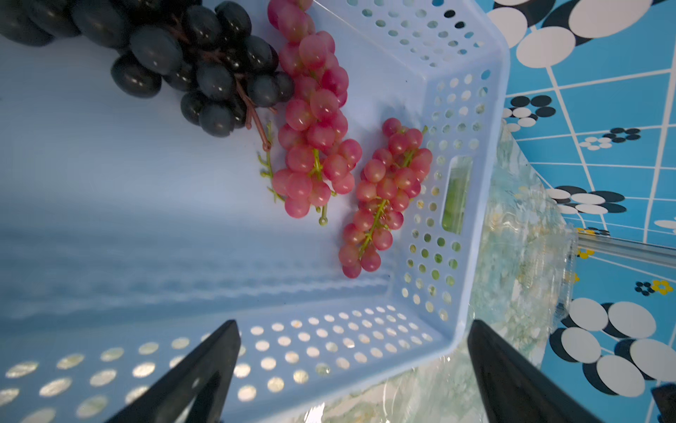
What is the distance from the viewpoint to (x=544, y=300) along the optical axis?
608 millimetres

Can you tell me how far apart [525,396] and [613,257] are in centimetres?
94.5

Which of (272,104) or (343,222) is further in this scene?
(343,222)

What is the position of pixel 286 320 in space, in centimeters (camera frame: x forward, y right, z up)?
(18.2, -4.9, -8.7)

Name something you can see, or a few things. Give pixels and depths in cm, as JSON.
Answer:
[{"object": "basket", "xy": [146, 256], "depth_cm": 14.7}, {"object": "wall", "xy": [602, 110], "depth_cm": 33.0}]

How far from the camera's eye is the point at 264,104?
14.8 cm

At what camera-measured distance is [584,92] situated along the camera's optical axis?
31.6 cm

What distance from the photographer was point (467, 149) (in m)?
0.23

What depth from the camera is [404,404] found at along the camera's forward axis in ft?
1.03

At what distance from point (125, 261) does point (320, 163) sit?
13.3 cm

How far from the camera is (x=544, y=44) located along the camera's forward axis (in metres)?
0.28

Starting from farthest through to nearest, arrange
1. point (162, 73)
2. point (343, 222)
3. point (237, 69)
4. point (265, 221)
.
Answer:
point (343, 222)
point (265, 221)
point (237, 69)
point (162, 73)

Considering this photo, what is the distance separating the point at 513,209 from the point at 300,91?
45.3cm

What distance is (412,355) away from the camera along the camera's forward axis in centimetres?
17.9

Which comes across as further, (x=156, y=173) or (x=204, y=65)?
(x=156, y=173)

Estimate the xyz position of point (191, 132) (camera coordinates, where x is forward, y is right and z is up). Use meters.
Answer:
(0.154, -0.103, 0.041)

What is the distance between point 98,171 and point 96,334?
84 mm

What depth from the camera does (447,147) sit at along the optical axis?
0.24 metres
